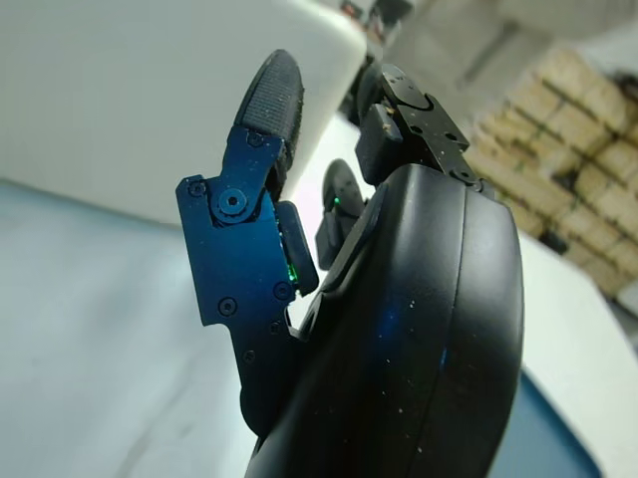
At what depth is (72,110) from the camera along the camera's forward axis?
0.594 ft

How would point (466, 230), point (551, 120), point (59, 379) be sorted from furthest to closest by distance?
1. point (551, 120)
2. point (59, 379)
3. point (466, 230)

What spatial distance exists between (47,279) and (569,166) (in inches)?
143.03

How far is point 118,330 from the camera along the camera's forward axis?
0.19m

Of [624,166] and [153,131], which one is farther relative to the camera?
[624,166]

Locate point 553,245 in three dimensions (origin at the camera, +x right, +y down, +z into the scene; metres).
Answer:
(2.454, 0.117, 2.967)

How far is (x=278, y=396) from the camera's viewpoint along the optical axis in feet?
0.22

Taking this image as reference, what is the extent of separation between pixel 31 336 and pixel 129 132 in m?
0.14

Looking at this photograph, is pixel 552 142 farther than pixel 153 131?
Yes

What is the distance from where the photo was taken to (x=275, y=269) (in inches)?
2.84

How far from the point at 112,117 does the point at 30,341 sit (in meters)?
0.14

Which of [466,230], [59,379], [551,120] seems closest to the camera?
[466,230]

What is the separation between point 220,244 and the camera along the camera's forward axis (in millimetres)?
72

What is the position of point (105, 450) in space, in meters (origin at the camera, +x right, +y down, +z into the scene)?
(-0.109, 0.116, 0.157)

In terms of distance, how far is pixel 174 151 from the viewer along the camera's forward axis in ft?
0.68

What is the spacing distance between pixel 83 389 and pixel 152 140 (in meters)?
0.16

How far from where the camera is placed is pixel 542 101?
2453 mm

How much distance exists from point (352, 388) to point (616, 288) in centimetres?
445.0

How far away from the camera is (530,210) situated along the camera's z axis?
2880 mm

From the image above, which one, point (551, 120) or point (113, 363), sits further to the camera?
point (551, 120)

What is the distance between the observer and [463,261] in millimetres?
65

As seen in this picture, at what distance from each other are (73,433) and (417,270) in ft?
0.66

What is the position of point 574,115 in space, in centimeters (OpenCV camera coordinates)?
(226.2, -101.0, 249.2)
